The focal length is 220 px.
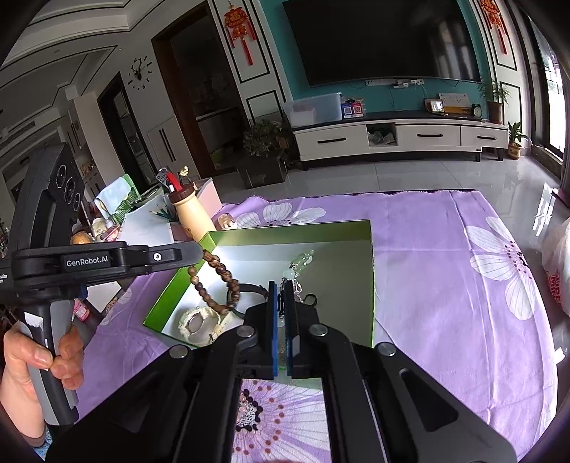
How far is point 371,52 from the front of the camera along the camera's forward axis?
1.255 metres

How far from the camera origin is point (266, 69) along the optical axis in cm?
162.6

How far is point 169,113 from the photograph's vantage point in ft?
7.146

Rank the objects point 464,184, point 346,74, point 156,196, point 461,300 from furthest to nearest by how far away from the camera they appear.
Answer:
point 346,74 > point 464,184 > point 156,196 > point 461,300

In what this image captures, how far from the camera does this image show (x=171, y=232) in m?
0.492

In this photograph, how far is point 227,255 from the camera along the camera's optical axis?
0.404 meters

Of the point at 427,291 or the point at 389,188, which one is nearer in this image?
the point at 427,291

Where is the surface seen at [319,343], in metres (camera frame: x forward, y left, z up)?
(0.071, -0.014, -0.040)

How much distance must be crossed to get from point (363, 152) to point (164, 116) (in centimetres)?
238.3

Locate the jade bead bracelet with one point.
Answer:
(299, 265)

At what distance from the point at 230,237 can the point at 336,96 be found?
1.530 m

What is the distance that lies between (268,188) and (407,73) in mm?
1618

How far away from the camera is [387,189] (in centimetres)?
130.6

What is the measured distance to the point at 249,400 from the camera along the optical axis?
0.632 ft

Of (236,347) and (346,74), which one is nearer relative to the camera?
(236,347)

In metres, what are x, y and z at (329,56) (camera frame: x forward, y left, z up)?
(1.391, -0.405, 1.486)

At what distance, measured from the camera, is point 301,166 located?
189.4cm

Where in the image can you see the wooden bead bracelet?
(217, 281)

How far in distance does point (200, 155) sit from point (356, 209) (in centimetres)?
263.2
